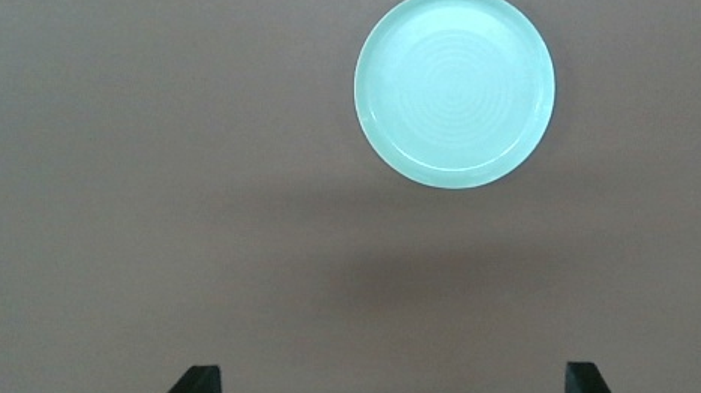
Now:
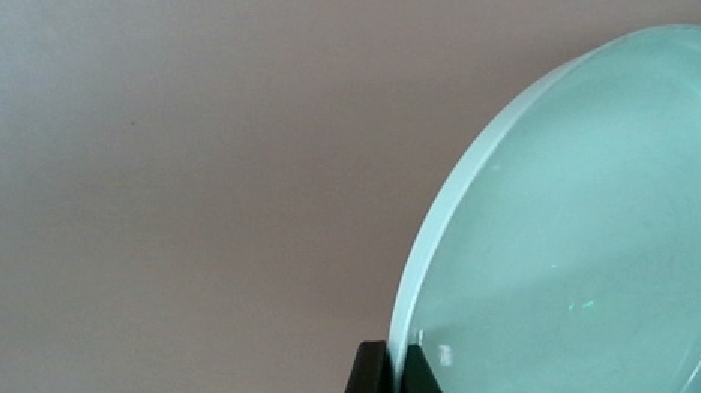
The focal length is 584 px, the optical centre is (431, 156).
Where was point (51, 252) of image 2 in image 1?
[33, 222]
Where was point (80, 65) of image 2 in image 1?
[146, 19]
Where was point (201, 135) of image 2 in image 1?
[279, 89]
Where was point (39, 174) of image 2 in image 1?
[46, 132]
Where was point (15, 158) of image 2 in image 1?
[14, 115]
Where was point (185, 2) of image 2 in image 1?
out of view
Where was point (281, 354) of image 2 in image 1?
[320, 298]
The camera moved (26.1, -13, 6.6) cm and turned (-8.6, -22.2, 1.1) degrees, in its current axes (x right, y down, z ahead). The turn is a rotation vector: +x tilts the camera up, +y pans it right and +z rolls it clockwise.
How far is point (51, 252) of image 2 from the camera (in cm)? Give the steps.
In image 1: (33, 222)
Lens distortion: small
With the camera's turn undone = (33, 222) rotated by (8.6, 22.2, -1.1) degrees = (308, 134)
Parallax in x = 308 - 51 = 257 px
Pixels from centre = 308 - 431 = -123 px
Depth = (focal length * move right - pixels from centre * move ahead) / parallax = (584 * 26.1 - (-123) * 6.6) / 257 = (15242.4 - (-811.8)) / 257 = 16054.2 / 257 = 62.5 cm
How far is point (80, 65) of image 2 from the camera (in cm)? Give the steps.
In image 1: (146, 19)
Lens distortion: small
With the camera's turn undone = (146, 19) rotated by (8.6, 22.2, -1.1) degrees = (383, -56)
Parallax in x = 383 - 80 = 303 px
Pixels from centre = 383 - 431 = -48 px
Depth = (focal length * move right - pixels from centre * move ahead) / parallax = (584 * 26.1 - (-48) * 6.6) / 303 = (15242.4 - (-316.8)) / 303 = 15559.2 / 303 = 51.4 cm
